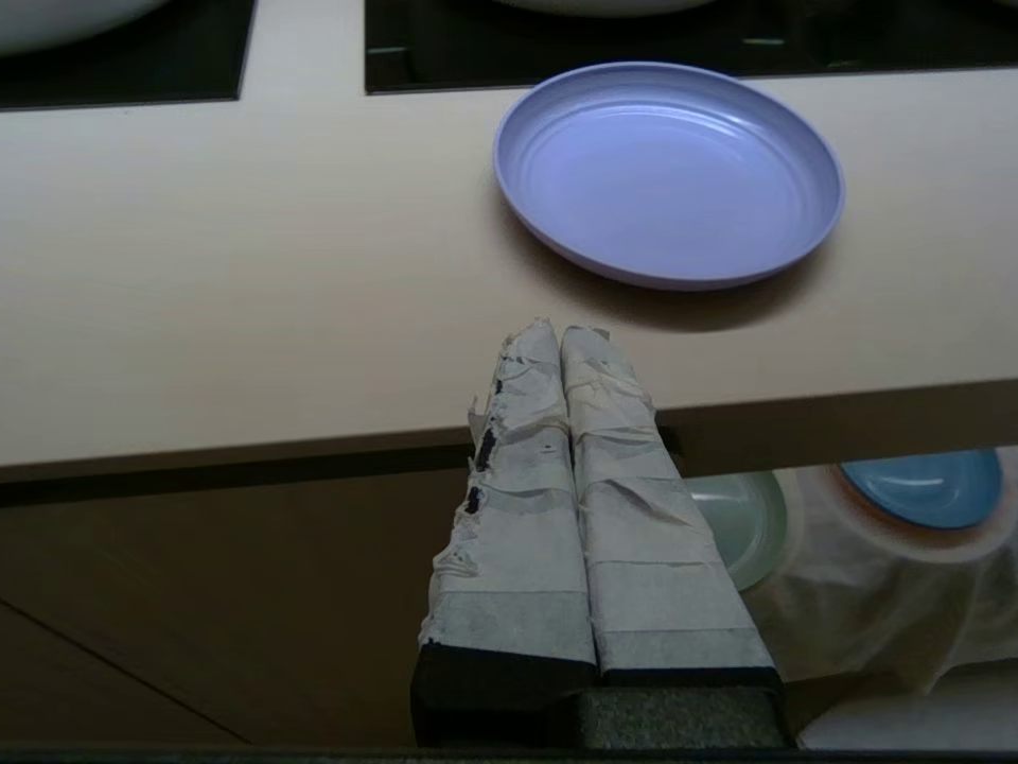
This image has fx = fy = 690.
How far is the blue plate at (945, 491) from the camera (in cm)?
78.7
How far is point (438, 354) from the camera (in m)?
0.341
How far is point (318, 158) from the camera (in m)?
0.428
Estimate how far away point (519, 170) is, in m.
0.402
